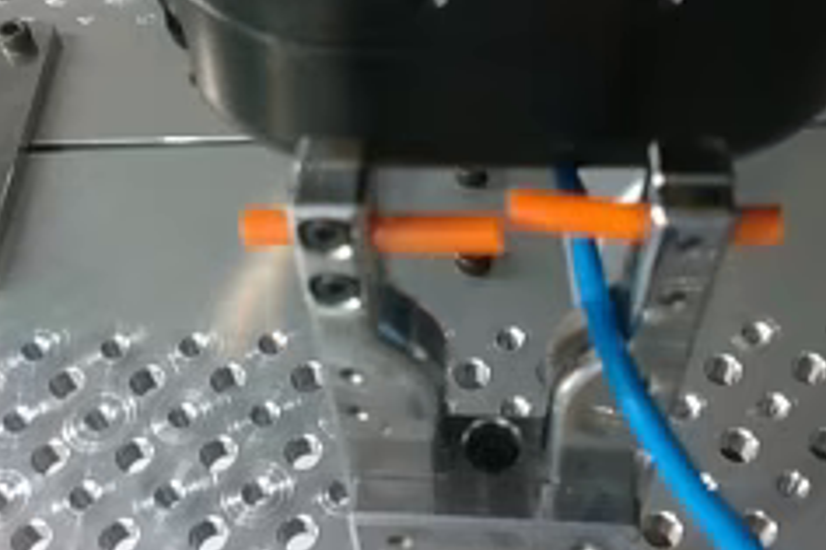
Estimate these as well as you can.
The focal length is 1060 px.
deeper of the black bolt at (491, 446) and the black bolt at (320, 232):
the black bolt at (491, 446)
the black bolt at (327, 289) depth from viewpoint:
9 cm
